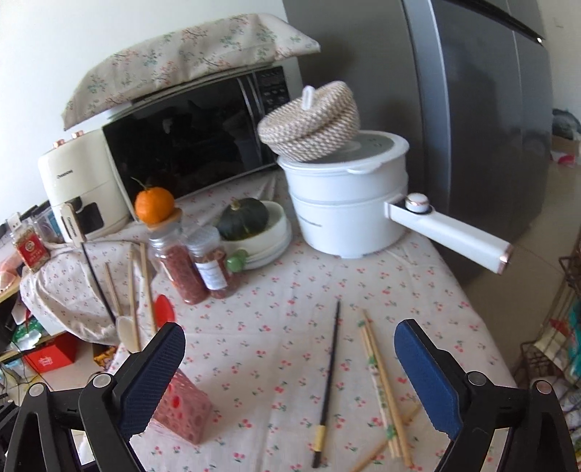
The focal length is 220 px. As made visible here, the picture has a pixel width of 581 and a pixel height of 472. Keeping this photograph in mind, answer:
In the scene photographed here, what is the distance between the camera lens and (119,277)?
61.0cm

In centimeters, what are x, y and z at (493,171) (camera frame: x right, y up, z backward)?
(52.9, 19.1, -54.2)

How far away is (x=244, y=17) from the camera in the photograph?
44.1cm

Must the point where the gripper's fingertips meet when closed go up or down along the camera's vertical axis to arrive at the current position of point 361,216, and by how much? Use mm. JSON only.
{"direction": "up", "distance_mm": 81}

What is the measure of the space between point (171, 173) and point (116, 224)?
9.22 inches

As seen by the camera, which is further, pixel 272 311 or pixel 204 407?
pixel 272 311

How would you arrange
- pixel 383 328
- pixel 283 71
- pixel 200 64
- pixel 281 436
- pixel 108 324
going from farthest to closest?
pixel 108 324, pixel 283 71, pixel 200 64, pixel 383 328, pixel 281 436

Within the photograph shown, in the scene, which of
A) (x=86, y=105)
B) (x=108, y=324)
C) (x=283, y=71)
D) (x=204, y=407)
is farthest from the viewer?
(x=108, y=324)

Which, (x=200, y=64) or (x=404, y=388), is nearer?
(x=404, y=388)

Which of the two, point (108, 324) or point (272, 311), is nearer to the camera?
point (272, 311)

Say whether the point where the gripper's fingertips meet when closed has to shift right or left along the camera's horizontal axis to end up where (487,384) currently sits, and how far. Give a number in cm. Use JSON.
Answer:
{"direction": "right", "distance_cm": 6.1}

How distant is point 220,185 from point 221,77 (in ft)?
0.914

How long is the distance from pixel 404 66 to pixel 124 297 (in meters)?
0.905

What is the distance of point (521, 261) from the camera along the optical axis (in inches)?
28.94

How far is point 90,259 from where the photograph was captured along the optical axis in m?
0.567

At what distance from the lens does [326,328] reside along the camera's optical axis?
0.372m

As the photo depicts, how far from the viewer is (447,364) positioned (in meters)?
0.072

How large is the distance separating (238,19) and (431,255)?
2.122 ft

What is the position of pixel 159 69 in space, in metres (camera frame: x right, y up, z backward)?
(-0.280, 0.371, -0.428)

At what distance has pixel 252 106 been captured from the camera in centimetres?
56.9

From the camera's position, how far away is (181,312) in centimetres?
45.3

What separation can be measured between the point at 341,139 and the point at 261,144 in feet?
0.985

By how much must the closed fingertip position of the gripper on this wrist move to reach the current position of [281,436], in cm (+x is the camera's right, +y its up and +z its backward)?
(-1.3, -18.1, -11.7)

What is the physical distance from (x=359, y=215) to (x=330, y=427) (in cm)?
31.3

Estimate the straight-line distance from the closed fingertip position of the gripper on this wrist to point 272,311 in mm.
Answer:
303

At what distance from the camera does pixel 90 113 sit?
38.7cm

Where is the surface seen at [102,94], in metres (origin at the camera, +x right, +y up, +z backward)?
(-0.395, 0.311, -0.388)
